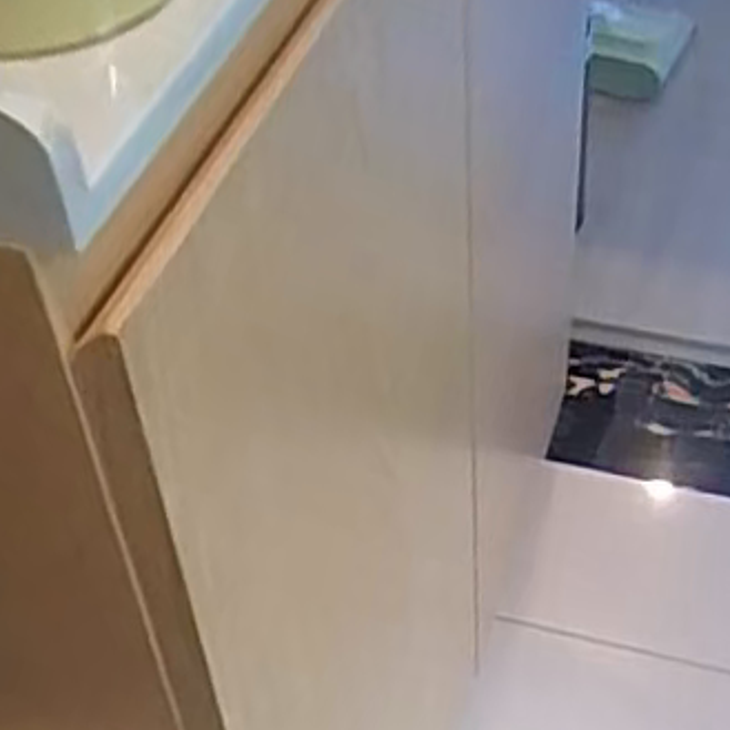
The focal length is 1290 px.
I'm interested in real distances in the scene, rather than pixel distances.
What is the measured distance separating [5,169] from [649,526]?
1074 millimetres

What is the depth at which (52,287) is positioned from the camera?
338 mm

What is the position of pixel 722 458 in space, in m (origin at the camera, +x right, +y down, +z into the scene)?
(0.403, 0.105, 1.439)

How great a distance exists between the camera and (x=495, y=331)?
1469mm

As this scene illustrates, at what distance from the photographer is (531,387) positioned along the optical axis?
146.6 cm

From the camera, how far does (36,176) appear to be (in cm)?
30.7

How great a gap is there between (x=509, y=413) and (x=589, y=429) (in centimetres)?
9.8

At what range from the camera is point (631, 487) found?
1.346 m

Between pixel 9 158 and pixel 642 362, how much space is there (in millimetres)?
1283

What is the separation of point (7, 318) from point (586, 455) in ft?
3.851

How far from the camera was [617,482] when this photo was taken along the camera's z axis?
4.437 ft

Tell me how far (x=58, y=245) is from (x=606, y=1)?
1.641 m

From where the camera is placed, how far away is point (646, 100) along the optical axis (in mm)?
2106

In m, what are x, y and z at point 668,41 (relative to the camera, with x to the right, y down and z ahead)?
(0.496, -0.528, 2.081)

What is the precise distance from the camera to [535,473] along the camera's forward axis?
53.46 inches

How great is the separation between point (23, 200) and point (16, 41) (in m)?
0.080

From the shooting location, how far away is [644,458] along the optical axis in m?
1.452

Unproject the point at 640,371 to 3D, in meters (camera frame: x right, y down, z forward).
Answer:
(0.326, 0.008, 1.514)
